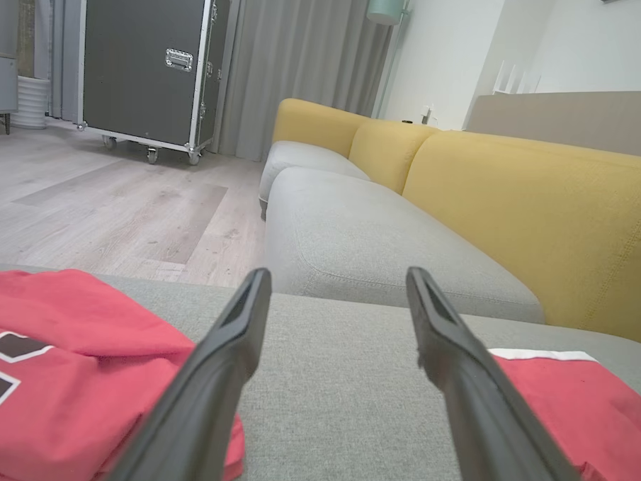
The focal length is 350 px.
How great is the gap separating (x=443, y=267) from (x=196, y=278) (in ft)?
2.56

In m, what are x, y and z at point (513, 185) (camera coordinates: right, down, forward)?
(0.539, -0.154, 0.944)

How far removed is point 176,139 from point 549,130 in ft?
7.02

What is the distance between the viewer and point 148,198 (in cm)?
173.0

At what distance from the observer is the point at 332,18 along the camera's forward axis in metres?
3.23

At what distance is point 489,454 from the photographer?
6.3 centimetres

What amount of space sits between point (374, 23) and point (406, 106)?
1222 mm

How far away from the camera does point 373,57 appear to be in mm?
3400

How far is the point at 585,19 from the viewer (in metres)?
1.45

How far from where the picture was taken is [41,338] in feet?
0.65

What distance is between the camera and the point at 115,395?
0.583 feet

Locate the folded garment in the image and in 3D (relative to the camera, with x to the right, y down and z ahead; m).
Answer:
(562, 406), at (0.177, 0.121, 0.237)

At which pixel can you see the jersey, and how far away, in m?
[23, 377], 0.171 m

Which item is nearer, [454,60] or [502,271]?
[502,271]

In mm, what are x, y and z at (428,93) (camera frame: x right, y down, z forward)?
(728, -988, 2327)

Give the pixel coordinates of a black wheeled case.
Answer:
(144, 59)

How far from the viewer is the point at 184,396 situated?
2.75 inches

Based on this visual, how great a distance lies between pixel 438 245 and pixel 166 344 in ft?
2.32

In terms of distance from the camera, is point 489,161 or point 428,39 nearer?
point 489,161

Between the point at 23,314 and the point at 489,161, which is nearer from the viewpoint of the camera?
the point at 23,314
